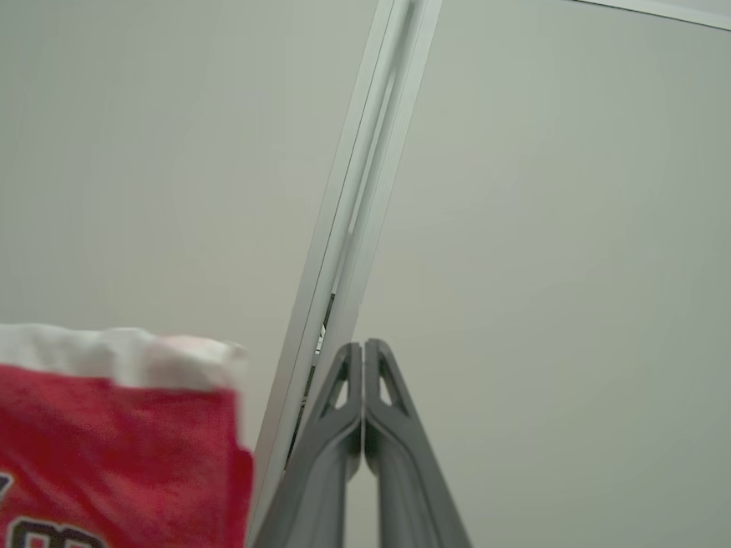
- Estimate the distance between the camera and pixel (650, 416). Report lengths in meters. Reply in plain English.
- I'd say 0.406 meters.
- Depth estimate for pixel (70, 54), please. Report lengths in meters. Reply in plain English.
- 0.478 meters from the camera.
- Tell me the distance from the camera to pixel (317, 182). Report lengths in meters. Reply in plain English.
- Estimated at 0.464 meters.
- Estimate depth: pixel (197, 158). Report lengths in meters. Reply in plain English.
- It's about 0.465 meters away.
- camera to pixel (401, 258) distance pls
Report lengths in meters. Reply in plain English.
- I'd say 0.449 meters.
- Find the depth of pixel (330, 21). Report lengths in meters. Reply in plain English.
- 0.482 meters, roughly.
- Pixel (322, 34) is how far from the camera? Report lengths in meters. Reply in plain English.
- 0.481 meters.
- Compute the norm of the vector from pixel (197, 158) to pixel (401, 258). Report lengths in meters. Reply in plain English.
- roughly 0.257 meters
